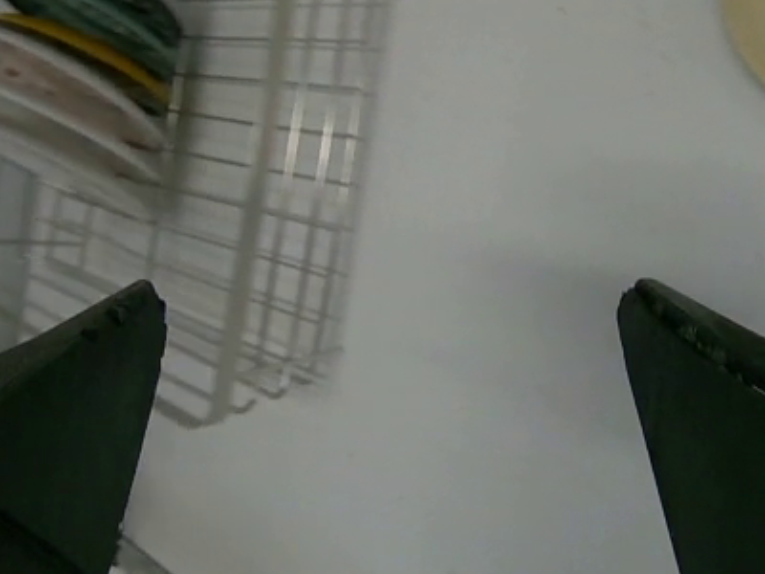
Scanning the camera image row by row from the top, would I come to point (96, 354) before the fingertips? No.
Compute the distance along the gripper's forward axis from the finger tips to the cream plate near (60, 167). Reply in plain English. Projected onto the approach axis, the distance from the fingertips to the cream plate near (60, 167) comes to 270 mm.
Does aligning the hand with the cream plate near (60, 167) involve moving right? no
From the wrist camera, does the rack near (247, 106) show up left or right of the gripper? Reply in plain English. With respect to the fingers, the rack is located on the left.
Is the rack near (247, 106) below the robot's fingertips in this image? No.
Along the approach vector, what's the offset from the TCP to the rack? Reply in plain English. Counting only the direction the gripper points, the rack is ahead of the jaw tips by 338 mm.
